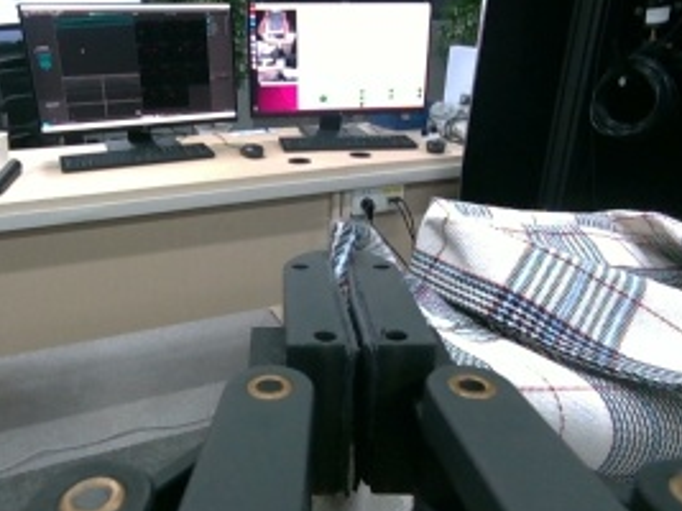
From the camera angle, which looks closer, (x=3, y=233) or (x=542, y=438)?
(x=542, y=438)

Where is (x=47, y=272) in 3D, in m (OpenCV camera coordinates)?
(-0.730, 0.041, 1.312)

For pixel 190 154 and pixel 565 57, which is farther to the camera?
pixel 190 154

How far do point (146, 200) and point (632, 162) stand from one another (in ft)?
3.788

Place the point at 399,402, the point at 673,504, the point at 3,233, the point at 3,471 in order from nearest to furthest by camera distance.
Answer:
the point at 673,504
the point at 399,402
the point at 3,233
the point at 3,471

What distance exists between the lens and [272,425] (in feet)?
0.209

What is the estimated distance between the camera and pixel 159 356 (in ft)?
6.490

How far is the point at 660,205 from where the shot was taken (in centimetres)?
130.4

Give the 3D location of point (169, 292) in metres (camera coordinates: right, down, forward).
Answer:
(-0.473, 0.102, 1.490)

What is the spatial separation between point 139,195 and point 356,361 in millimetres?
1368

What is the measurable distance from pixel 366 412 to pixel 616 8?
137.8 cm

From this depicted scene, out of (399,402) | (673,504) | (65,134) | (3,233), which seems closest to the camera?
(673,504)

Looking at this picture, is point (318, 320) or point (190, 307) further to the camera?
point (190, 307)

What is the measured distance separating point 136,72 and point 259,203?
574 mm

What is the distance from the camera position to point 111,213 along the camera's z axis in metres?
1.315

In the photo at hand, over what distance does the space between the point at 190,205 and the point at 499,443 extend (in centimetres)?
141.0

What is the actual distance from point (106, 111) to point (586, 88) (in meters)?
1.296

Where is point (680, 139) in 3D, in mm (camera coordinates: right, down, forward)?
(719, -247, 1245)

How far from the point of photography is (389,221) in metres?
1.709

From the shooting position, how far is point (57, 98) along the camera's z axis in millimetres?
1532

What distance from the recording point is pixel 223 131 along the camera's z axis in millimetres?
1912

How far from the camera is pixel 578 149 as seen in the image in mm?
1354

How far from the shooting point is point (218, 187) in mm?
1431
